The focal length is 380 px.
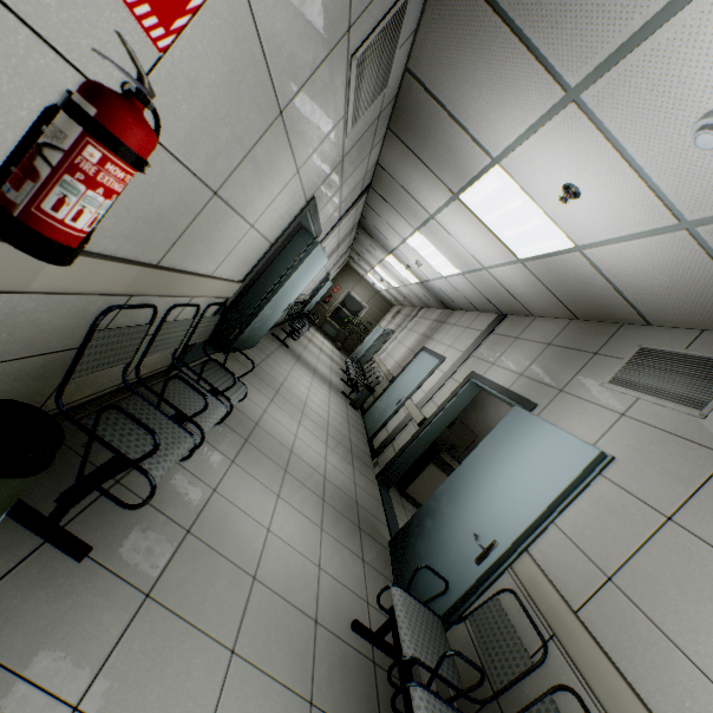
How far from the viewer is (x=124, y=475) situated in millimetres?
2280

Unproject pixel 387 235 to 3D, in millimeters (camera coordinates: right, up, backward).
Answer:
(637, 2438, -7619)

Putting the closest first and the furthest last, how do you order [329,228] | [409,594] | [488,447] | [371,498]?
[409,594] → [488,447] → [371,498] → [329,228]

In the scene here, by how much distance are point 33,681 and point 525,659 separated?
2.29 meters

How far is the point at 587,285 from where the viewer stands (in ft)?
11.6

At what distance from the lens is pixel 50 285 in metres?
1.23

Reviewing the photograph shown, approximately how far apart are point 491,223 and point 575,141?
5.46 ft

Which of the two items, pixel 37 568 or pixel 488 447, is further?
pixel 488 447

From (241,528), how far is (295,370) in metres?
5.29

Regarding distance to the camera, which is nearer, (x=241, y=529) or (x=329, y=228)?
(x=241, y=529)

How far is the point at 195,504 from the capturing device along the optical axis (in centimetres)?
250

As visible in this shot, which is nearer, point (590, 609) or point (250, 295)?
point (590, 609)

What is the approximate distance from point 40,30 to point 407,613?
288cm

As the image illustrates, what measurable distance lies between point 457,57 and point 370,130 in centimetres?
115

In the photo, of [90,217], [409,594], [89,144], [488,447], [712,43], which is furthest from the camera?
[488,447]

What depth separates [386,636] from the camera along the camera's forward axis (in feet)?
9.15

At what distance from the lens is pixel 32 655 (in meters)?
1.32

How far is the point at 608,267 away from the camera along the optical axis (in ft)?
10.0

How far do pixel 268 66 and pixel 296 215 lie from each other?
78.5 inches

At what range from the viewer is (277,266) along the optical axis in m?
5.09

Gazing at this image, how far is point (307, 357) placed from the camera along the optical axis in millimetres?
10078

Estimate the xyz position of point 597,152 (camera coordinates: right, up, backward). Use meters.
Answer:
(1.42, 1.20, -2.21)

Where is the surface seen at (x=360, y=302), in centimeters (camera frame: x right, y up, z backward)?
(21, 258, -1816)
